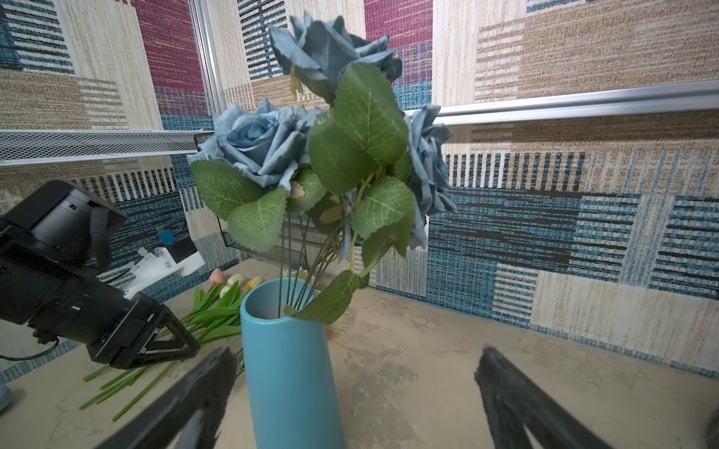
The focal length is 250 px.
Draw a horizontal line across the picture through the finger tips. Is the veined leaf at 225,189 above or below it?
above

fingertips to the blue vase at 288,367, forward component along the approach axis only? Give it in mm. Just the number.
84

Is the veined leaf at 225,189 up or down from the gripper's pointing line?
up

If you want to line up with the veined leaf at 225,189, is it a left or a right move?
left

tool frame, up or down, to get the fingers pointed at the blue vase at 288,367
down

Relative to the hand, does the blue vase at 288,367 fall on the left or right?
left

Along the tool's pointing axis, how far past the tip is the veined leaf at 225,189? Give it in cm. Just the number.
8.9

